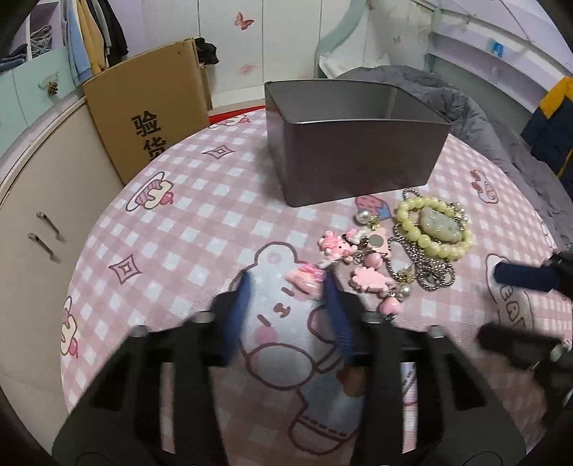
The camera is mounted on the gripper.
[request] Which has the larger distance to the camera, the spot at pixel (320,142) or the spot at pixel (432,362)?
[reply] the spot at pixel (320,142)
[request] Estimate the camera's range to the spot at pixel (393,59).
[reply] roughly 1319 mm
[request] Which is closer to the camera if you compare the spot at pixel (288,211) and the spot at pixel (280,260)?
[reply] the spot at pixel (280,260)
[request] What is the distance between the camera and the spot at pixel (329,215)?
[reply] roughly 158 mm
